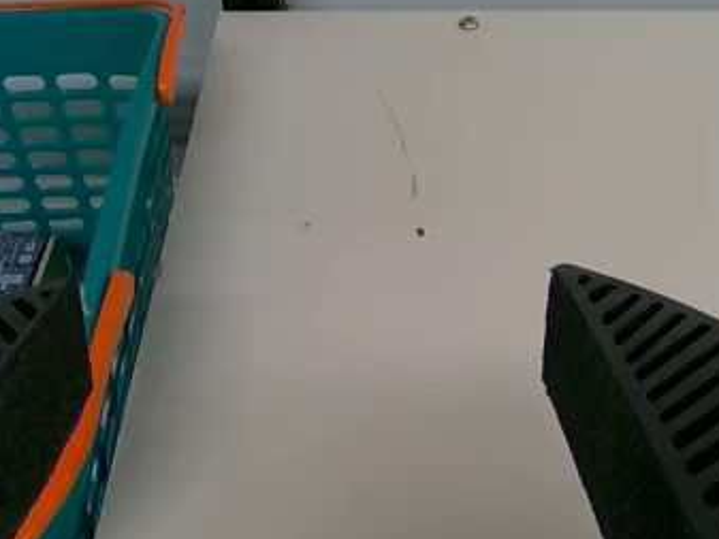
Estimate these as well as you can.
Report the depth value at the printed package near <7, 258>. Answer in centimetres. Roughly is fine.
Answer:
51 cm from the camera.
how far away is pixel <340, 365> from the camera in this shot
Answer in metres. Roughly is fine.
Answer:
Maybe 0.37 m.
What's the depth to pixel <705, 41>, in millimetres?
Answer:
The camera is 541 mm from pixel <705, 41>.
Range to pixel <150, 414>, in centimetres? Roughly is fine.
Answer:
35 cm or so.
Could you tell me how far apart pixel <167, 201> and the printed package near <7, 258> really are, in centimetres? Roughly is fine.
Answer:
Looks like 13 cm.
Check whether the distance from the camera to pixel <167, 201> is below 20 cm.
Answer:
nope
